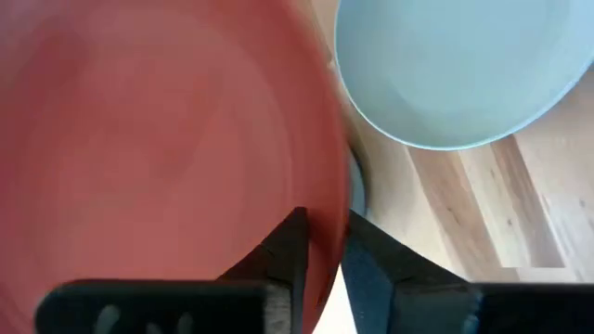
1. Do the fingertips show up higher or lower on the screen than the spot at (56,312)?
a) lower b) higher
b
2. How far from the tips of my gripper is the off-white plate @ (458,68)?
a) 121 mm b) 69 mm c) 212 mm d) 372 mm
c
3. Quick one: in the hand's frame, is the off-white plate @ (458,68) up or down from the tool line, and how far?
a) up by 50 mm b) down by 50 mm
a
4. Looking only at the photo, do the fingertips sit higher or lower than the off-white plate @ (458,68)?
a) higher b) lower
b
